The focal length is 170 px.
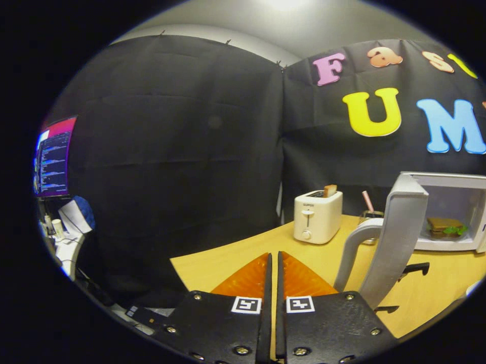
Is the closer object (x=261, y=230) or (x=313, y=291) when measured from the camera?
(x=313, y=291)

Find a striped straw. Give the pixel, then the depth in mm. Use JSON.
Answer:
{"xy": [368, 201], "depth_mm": 446}

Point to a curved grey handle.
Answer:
(353,248)

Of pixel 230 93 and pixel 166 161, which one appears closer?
pixel 166 161

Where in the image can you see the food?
(444, 226)

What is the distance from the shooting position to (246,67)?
0.870m

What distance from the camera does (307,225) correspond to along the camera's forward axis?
1.461 feet

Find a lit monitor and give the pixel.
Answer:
[54, 157]

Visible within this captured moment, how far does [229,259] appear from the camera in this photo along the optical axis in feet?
1.344

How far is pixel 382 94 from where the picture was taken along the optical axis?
480 millimetres

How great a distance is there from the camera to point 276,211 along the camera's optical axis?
1033 mm

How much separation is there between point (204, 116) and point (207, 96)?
0.484ft

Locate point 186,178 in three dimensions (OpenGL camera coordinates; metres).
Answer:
(-0.273, 0.022, -0.760)

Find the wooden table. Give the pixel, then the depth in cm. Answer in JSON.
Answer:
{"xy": [303, 253], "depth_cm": 39.9}

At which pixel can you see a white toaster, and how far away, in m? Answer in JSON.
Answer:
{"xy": [317, 216], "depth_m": 0.428}

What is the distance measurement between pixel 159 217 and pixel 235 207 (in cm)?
40.7

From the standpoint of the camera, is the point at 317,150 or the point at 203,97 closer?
the point at 203,97

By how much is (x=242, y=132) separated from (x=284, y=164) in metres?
0.362

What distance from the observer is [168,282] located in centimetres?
68.7

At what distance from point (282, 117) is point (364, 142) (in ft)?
1.978

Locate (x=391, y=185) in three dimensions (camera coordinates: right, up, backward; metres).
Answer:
(0.645, -0.011, -0.512)

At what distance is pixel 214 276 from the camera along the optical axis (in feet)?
1.084

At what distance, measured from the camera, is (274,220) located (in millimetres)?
1011
